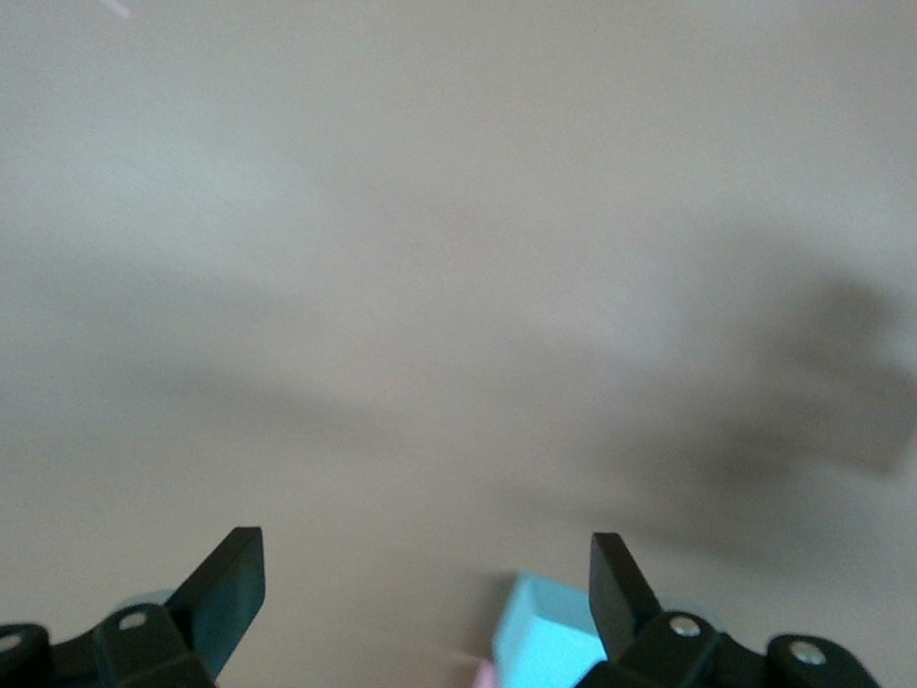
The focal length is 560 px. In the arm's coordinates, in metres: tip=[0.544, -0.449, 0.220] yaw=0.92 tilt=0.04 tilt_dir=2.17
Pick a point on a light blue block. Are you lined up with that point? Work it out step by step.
Light blue block: at (546, 641)
Spot straight below the gripper: (445, 422)
Gap right in the image: about 0.059 m
Gap up in the image: about -0.119 m
Image right, in the arm's axes = (cos(yaw), sin(yaw)) = (cos(0.92), sin(0.92)) = (0.606, 0.796)
Image up, in the arm's axes = (-sin(yaw), cos(yaw)) = (-0.796, 0.606)
Move = gap right * image right + gap up * image up = 0.059 * (0.606, 0.796) + (-0.119) * (-0.796, 0.606) = (0.130, -0.025) m
New position = tip + move = (0.544, -0.449) + (0.130, -0.025) = (0.674, -0.474) m
Length of the move = sqrt(0.130^2 + (-0.025)^2) = 0.132 m
Lined up (within 0.02 m)? 0.132 >= 0.02, so no
